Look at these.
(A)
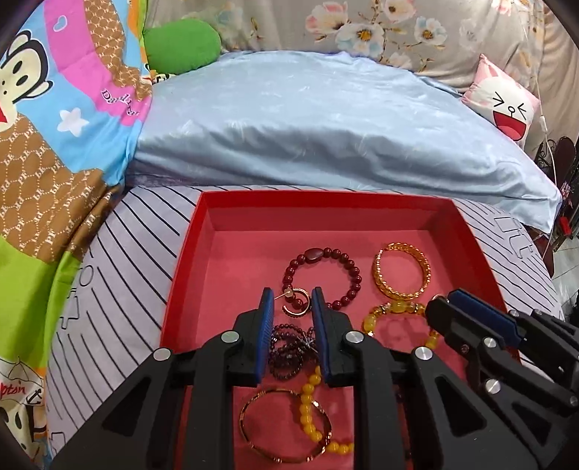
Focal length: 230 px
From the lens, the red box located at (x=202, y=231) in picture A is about 17.8 centimetres away.
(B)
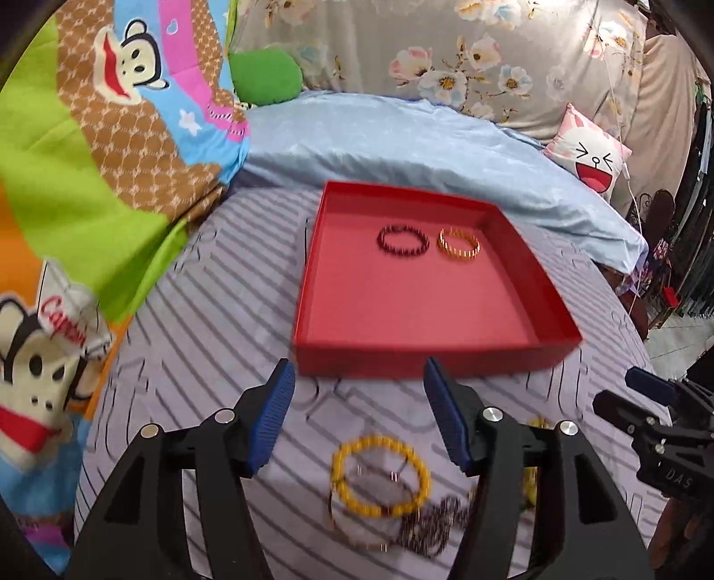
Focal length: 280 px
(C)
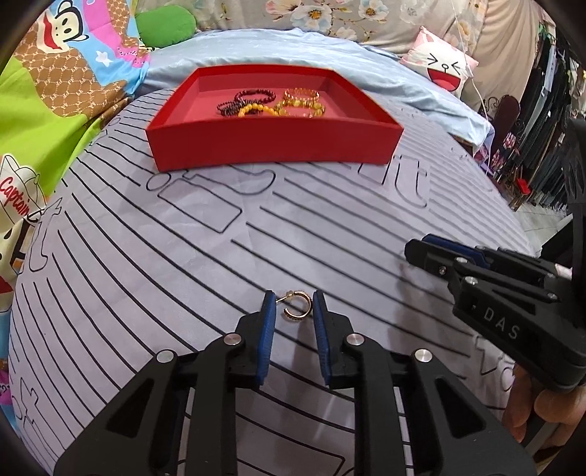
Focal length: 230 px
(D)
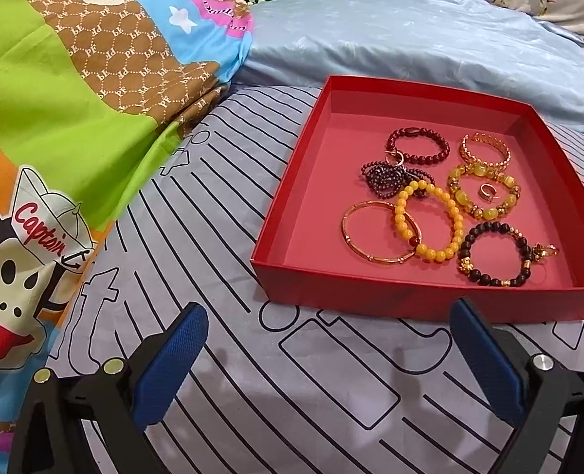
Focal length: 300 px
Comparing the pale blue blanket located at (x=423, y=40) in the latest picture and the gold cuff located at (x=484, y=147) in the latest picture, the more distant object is the pale blue blanket.
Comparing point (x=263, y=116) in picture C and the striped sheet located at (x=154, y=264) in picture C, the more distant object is point (x=263, y=116) in picture C.
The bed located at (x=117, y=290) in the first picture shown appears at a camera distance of 16.5 centimetres.
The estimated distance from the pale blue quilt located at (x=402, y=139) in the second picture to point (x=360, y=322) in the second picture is 51.0 centimetres.
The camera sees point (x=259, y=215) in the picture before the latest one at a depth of 16.8 centimetres.
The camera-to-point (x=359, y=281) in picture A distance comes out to 17.9 centimetres.
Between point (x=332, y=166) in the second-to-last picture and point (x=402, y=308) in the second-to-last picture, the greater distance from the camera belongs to point (x=332, y=166) in the second-to-last picture.
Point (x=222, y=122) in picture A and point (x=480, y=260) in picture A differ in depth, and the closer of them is point (x=480, y=260) in picture A.
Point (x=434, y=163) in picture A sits 30.6 centimetres from the camera.
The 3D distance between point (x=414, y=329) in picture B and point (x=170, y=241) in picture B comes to 31.1 centimetres.
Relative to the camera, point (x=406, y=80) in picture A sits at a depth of 64.8 centimetres.
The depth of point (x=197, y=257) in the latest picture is 22.3 centimetres.
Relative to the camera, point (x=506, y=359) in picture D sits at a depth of 6.4 centimetres.
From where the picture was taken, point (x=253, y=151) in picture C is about 18.9 centimetres away.
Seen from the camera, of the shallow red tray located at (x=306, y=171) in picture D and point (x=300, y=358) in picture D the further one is the shallow red tray located at (x=306, y=171) in picture D.
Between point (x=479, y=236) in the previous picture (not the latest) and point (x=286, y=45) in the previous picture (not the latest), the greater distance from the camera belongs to point (x=286, y=45) in the previous picture (not the latest).
